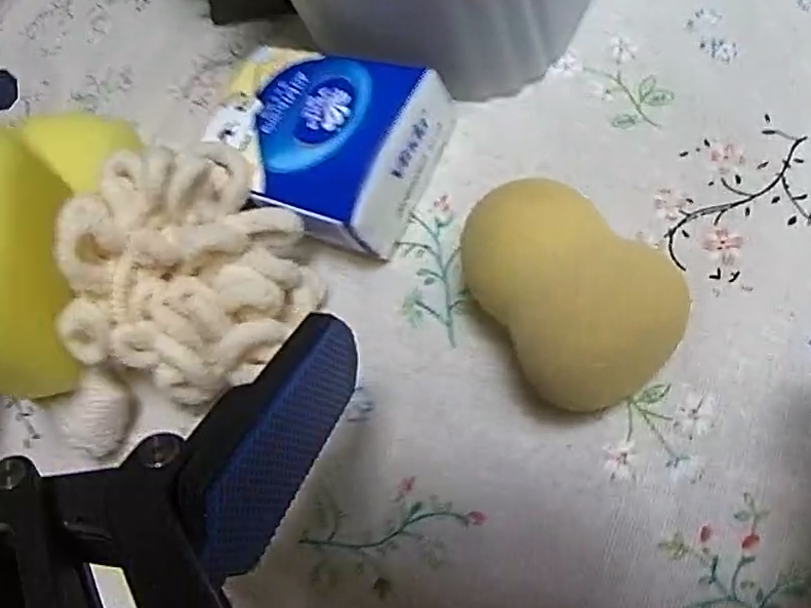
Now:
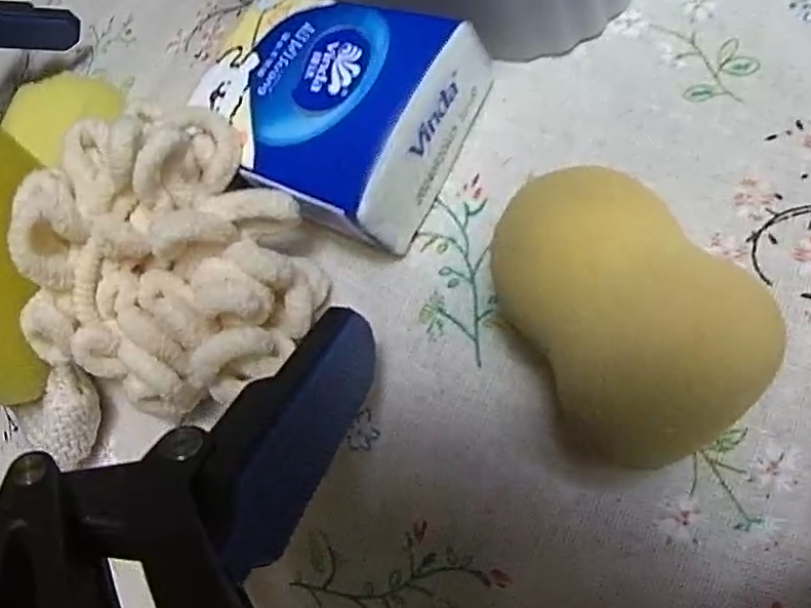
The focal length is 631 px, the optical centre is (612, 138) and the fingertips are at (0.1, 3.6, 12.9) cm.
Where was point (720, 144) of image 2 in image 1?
[641, 161]
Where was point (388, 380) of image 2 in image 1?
[377, 362]
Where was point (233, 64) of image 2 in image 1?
[238, 108]
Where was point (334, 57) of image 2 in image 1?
[327, 101]
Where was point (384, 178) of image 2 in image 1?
[372, 197]
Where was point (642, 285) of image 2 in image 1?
[581, 274]
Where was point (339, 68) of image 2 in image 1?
[332, 109]
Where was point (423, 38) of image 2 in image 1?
[398, 84]
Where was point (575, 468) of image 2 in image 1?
[533, 422]
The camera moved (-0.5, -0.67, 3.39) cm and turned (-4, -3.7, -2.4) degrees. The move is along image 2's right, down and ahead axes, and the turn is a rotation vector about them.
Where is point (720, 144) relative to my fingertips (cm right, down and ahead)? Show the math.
In image 1: (641, 161)
Lens distortion: small
Corrected for the turn = (641, 161) rotated by (4, 3.7, 2.4) degrees = (682, 119)
Disparity in x = 682 - 720 = -38 px
Pixels from centre = 682 - 612 = 70 px
Depth = (focal length * move right - pixels from centre * move ahead) / disparity = (631 * (-0.5) - 70 * 3.39) / (-38) = (-315.5 - 237.3) / (-38) = -552.8 / (-38) = 14.5 cm
Right of the camera = (x - centre x) * depth / focal length = (720 - 612) * 14.5 / 631 = 2.5 cm
Down from the camera = (y - centre y) * depth / focal length = (144 - 138) * 14.5 / 631 = 0.1 cm
Offset = (right, down, depth) - fingertips = (2.5, 0.1, 14.5) - (0.1, 3.6, 12.9) = (2.4, -3.5, 1.6) cm
Is that point where the fingertips would close? no
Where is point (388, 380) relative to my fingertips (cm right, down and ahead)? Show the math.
In image 1: (377, 362)
Lens distortion: large, but it has little effect on this depth
Corrected for the turn = (377, 362) rotated by (4, 3.7, 2.4) degrees = (419, 301)
Disparity in y = 301 - 380 = -79 px
Pixels from centre = 301 - 138 = 163 px
Depth = (focal length * move down - pixels from centre * move ahead) / disparity = (631 * (-0.67) - 163 * 3.39) / (-79) = (-422.77 - 552.57) / (-79) = -975.34 / (-79) = 12.3 cm
Right of the camera: about -4.9 cm
Down from the camera: about 5.3 cm
Offset = (right, down, depth) - fingertips = (-4.9, 5.3, 12.3) - (0.1, 3.6, 12.9) = (-5.0, 1.7, -0.6) cm
Is that point where the fingertips would close? maybe
